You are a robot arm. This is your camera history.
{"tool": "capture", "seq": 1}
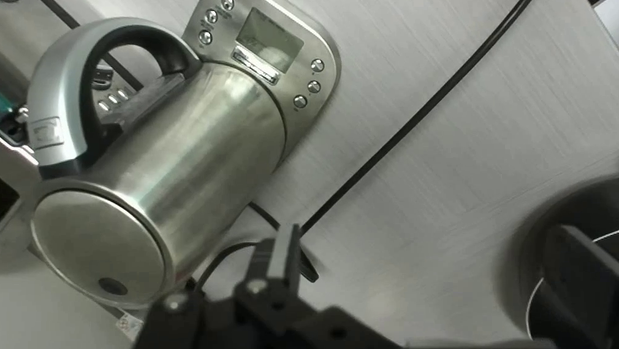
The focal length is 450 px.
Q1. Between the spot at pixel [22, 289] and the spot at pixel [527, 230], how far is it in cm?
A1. They're about 66.3 centimetres apart.

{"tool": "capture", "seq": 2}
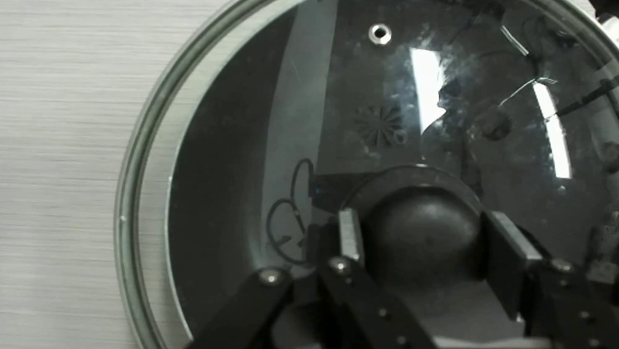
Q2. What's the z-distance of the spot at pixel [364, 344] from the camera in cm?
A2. Around 9.2 centimetres.

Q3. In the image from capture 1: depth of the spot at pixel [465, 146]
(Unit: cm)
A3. Its depth is about 49.6 centimetres.

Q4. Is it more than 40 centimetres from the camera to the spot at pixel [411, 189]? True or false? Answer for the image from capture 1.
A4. True

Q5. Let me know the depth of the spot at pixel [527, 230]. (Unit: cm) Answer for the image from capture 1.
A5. Depth: 52.9 centimetres.

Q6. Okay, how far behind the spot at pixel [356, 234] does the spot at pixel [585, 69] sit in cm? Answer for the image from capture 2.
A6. It's 5.7 centimetres farther away.

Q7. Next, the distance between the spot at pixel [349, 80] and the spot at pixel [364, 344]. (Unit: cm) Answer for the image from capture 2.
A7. They're about 14.0 centimetres apart.

